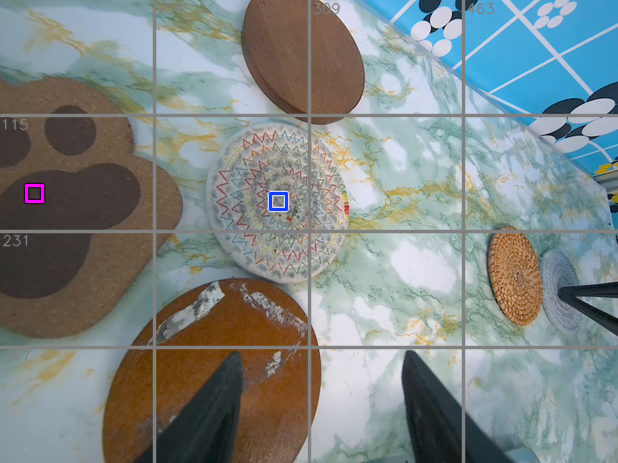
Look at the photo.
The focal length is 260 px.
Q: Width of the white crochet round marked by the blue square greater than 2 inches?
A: yes
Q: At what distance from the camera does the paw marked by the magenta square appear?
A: ~4.8 inches
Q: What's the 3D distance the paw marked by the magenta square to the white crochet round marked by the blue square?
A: ~4.7 inches
